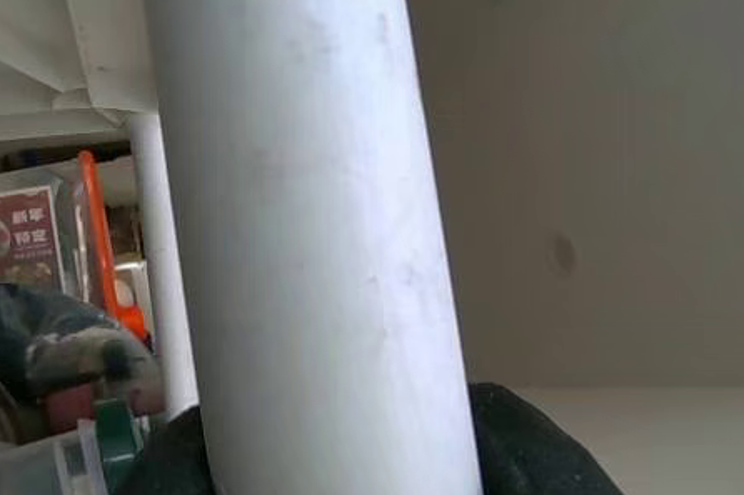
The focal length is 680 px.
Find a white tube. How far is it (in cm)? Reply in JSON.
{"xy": [337, 425], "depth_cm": 6.7}
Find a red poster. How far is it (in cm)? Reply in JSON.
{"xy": [4, 237], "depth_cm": 109.5}
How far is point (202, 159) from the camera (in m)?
0.07
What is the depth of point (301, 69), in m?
0.07
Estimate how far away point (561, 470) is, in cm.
6.9
